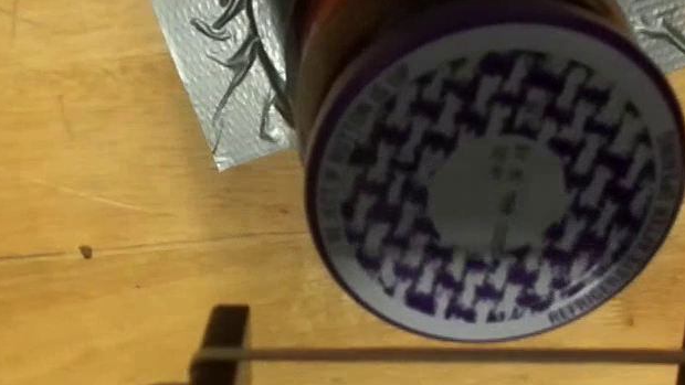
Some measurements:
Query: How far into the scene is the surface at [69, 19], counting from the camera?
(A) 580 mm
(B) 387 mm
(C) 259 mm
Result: (C) 259 mm
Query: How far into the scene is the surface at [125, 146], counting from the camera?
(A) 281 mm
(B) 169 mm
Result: (A) 281 mm
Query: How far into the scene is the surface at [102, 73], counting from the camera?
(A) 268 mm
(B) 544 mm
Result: (A) 268 mm
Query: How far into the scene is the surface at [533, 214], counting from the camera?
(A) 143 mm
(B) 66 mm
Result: (A) 143 mm
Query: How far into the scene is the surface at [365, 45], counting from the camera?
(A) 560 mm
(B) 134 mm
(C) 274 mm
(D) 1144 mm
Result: (B) 134 mm
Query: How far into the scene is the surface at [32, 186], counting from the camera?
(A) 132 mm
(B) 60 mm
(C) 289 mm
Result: (C) 289 mm
